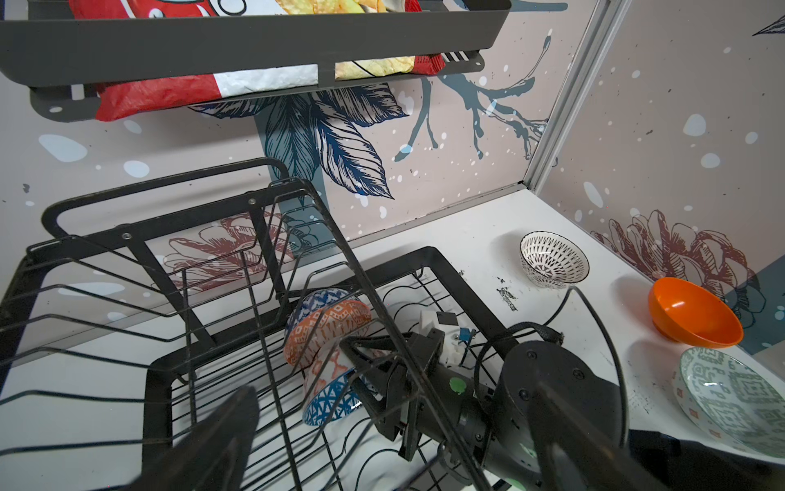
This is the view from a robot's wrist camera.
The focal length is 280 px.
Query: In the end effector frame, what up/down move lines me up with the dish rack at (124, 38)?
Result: 5 in up.
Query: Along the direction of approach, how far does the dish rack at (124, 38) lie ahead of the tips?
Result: About 5 in.
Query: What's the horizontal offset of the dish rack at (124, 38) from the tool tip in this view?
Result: 6 in left.
